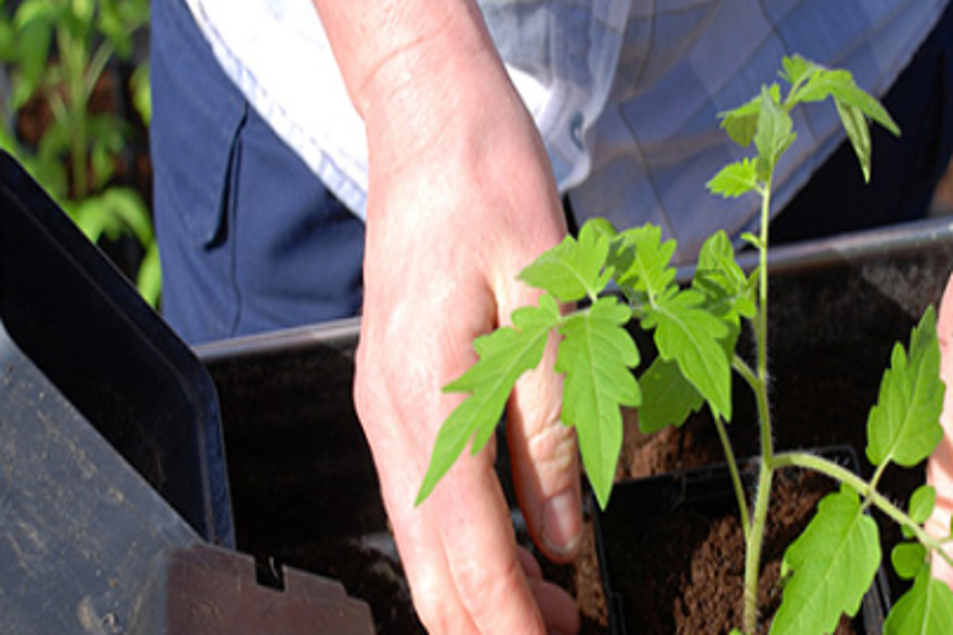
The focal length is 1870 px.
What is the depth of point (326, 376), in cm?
58.4
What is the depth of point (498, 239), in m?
0.454
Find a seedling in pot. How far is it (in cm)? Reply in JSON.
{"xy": [843, 518], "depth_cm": 42.8}
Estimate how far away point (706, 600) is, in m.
0.509
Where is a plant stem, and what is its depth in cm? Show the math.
Pixel: (763, 444)
Endpoints: (753, 633), (767, 180)
Span in the image = √((767 − 753)² + (633 − 180)²) = 453 px
Actual span ≈ 11.4 cm
Distance = focal length × actual span / span in the image = 1870 × 11.4 / 453 = 47.1 cm
